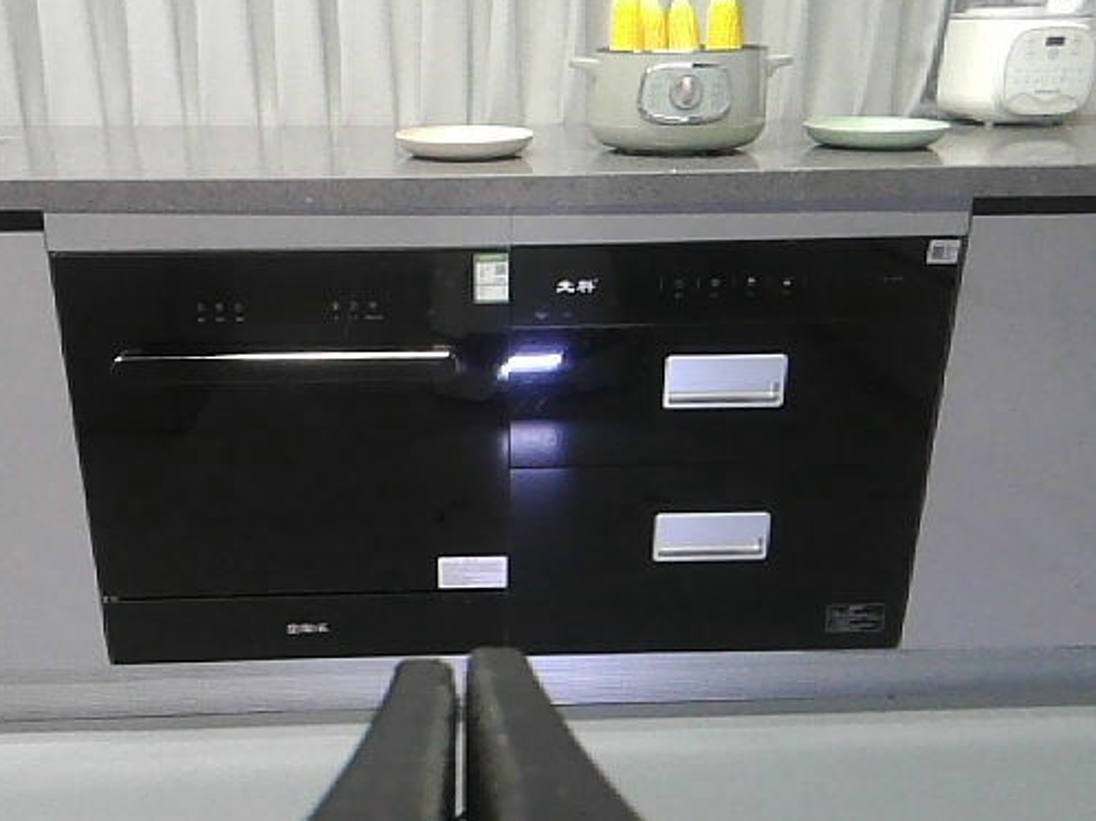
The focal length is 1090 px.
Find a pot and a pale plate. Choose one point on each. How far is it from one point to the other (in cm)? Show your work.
Pot: at (652, 102), depth ≈ 142.5 cm
Pale plate: at (428, 141), depth ≈ 146.0 cm
Gap across the image ≈ 29.7 cm
Depth gap = 146.0 - 142.5 = 3.5 cm
Distance = √(gap across the image² + depth gap²) = √(29.7² + 3.5²) = 29.9 cm
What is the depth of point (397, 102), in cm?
191.8
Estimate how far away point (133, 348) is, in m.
1.424
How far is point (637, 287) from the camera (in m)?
1.413
